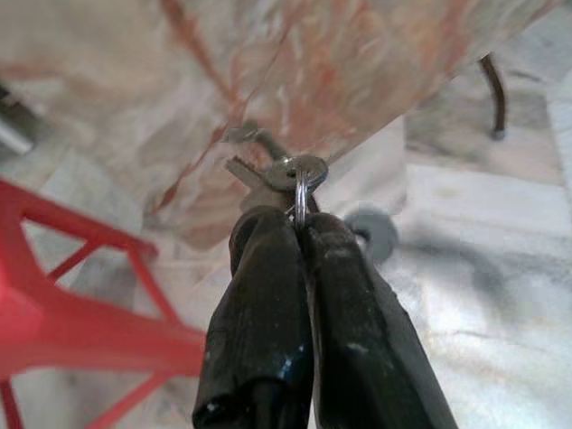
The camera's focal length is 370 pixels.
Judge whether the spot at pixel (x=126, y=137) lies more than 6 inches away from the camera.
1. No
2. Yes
2
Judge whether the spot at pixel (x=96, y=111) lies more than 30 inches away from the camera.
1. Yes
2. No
2
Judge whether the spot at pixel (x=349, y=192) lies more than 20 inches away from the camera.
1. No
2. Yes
2
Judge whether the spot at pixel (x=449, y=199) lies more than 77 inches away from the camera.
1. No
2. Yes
1
